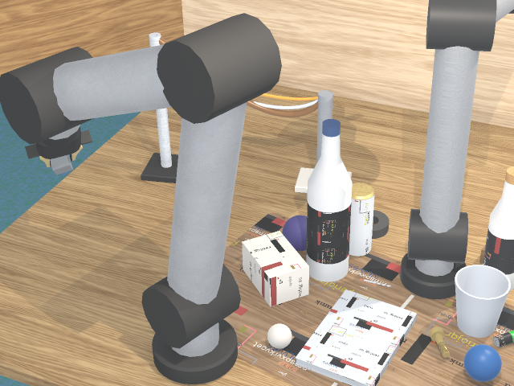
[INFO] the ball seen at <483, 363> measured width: 5 cm
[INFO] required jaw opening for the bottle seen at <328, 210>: 7 cm
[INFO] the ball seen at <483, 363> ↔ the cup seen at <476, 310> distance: 10 cm
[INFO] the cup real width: 8 cm
